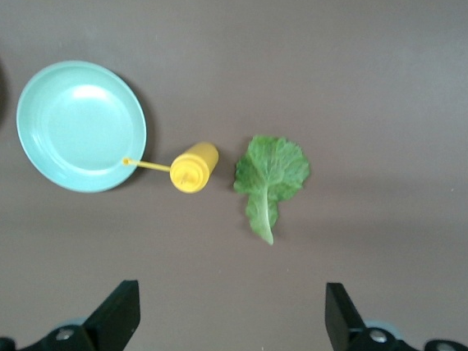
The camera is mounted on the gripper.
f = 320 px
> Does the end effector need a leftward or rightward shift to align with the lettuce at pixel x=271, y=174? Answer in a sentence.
In the photo, the lettuce at pixel x=271, y=174 is found to the right of the gripper.
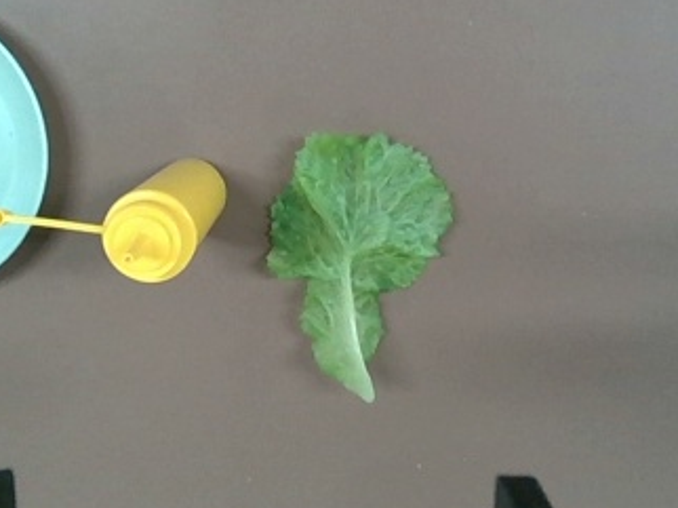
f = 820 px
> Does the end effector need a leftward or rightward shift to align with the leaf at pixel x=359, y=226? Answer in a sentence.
In the photo, the leaf at pixel x=359, y=226 is found to the right of the gripper.
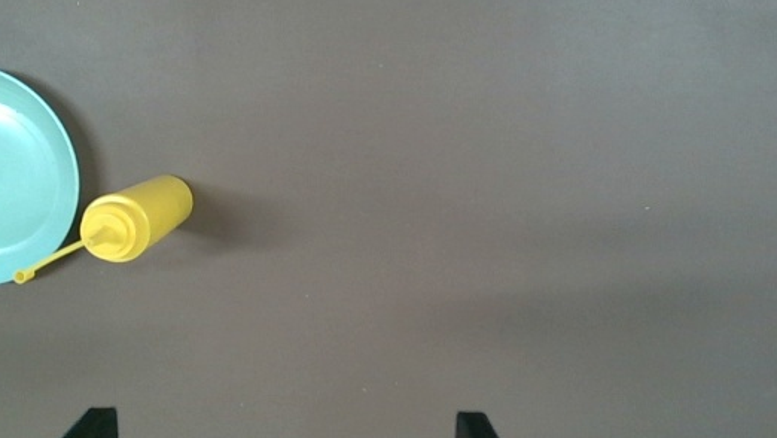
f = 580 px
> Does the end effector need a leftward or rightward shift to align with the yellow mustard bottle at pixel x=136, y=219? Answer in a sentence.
In the photo, the yellow mustard bottle at pixel x=136, y=219 is found to the left of the gripper.
